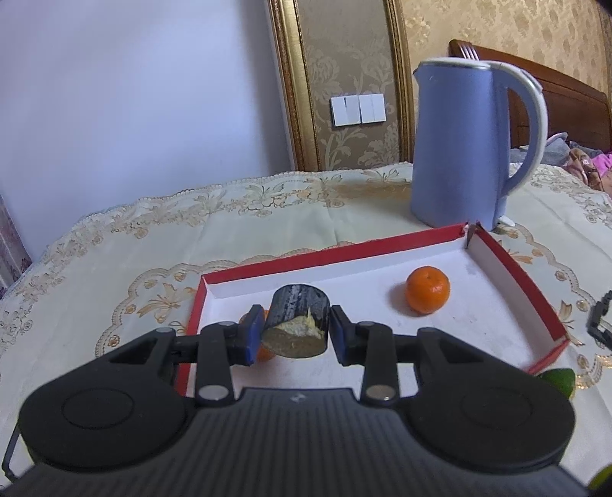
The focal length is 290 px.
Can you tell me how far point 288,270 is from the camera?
11.87 inches

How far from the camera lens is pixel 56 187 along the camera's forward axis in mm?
766

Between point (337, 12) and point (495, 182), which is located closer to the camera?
point (495, 182)

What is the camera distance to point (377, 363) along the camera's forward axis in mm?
74

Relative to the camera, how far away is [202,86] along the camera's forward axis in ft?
2.47

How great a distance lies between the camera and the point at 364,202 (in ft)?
1.51

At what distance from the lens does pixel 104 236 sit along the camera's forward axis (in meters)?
0.51

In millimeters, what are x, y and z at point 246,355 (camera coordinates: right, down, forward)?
(-19, 42, 97)

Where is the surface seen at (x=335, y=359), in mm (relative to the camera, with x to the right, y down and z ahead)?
(32, 99, 222)

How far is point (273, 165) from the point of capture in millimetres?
922

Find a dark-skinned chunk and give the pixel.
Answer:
(301, 310)

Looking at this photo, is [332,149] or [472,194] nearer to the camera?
[472,194]

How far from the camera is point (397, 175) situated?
1.779ft

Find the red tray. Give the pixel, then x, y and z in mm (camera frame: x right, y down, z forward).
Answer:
(508,267), at (220, 27, 235)

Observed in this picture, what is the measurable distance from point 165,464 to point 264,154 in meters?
0.93

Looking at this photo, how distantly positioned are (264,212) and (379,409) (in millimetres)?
431

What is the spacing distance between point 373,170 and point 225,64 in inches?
22.18

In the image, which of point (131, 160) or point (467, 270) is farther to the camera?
point (131, 160)

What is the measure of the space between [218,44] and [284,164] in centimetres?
45.9
